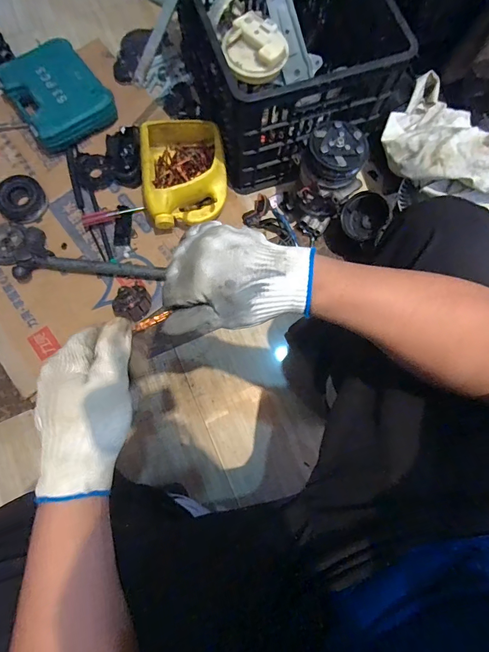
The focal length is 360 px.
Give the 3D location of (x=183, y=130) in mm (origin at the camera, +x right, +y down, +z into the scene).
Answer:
(-134, -433, 806)

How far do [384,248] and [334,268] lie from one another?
139 mm

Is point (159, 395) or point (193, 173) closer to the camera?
point (159, 395)

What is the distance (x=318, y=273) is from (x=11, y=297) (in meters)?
0.759

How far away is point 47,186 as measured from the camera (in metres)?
0.870

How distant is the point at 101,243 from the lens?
2.733 feet

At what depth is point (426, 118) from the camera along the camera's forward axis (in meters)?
0.813

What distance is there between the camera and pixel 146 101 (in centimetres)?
94.3

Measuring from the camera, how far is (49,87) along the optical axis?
0.857 m

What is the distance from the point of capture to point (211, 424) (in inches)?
29.85

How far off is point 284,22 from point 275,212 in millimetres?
358

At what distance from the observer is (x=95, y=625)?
25.5 cm

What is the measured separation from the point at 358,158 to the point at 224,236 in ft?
1.674

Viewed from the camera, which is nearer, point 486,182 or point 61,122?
point 486,182

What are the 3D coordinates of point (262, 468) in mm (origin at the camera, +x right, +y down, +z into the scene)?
(37, 292, 741)

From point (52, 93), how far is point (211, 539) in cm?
99.5

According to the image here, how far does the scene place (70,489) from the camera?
25.1 centimetres

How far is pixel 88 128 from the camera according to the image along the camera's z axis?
34.67 inches

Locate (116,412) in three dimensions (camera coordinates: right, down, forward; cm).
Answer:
(-9.8, 6.6, 27.8)

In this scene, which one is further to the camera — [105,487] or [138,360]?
[138,360]

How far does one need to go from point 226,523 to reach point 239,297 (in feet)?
0.995

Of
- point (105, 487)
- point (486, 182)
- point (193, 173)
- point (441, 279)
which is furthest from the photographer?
point (193, 173)

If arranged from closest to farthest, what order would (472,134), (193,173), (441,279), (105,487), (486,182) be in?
(105,487) → (441,279) → (486,182) → (472,134) → (193,173)
